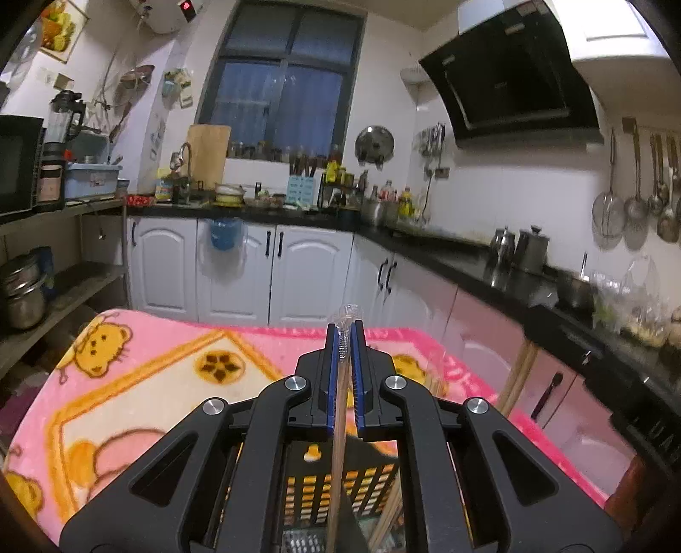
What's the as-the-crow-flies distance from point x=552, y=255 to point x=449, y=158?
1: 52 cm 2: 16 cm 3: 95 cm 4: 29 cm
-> 3: 95 cm
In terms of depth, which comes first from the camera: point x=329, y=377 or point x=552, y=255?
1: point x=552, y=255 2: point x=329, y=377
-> 2: point x=329, y=377
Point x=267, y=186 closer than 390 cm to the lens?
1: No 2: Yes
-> 2: Yes
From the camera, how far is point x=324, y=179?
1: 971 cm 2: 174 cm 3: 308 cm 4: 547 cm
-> 2: 174 cm
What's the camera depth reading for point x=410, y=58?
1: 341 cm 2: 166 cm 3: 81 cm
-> 2: 166 cm
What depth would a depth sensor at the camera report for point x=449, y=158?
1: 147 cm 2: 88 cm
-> 1: 147 cm
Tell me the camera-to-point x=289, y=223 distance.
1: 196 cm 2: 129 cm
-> 2: 129 cm
